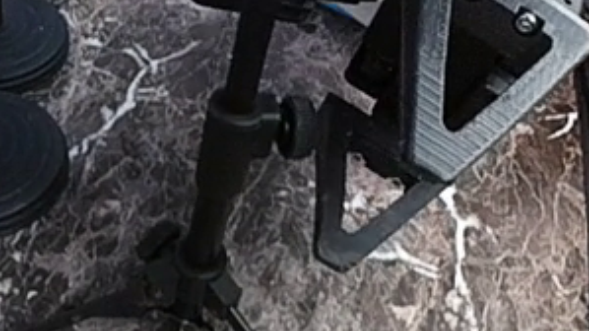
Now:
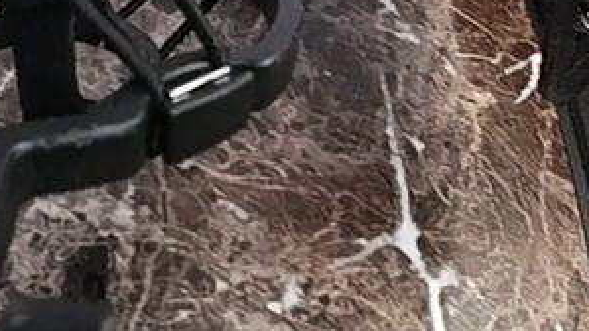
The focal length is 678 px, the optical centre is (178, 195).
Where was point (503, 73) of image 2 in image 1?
[543, 118]
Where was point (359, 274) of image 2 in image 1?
hidden
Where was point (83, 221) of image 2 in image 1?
hidden
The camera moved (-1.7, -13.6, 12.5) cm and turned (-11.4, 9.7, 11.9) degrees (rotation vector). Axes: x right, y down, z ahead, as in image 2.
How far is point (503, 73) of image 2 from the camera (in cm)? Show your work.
Same point in image 1: (543, 118)
Lens distortion: too large to triangulate
Depth ~ 37.3 cm
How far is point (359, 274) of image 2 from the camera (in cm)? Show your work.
Same point in image 1: hidden, so can't triangulate
Depth ~ 29.4 cm
